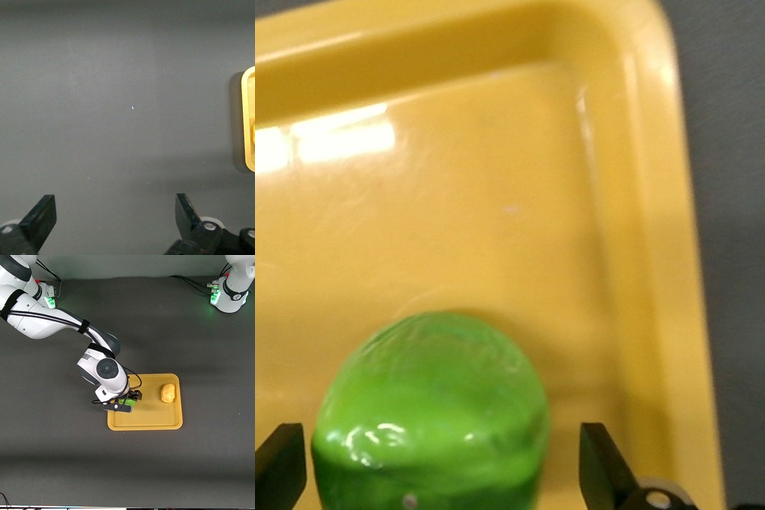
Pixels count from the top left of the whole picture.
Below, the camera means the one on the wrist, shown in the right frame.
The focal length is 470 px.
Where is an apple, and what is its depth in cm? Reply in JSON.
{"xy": [430, 435], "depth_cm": 11.9}
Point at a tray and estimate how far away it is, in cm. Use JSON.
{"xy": [435, 201], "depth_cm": 17.7}
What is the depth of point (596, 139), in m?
0.164
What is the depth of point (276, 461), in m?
0.129
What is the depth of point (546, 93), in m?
0.166
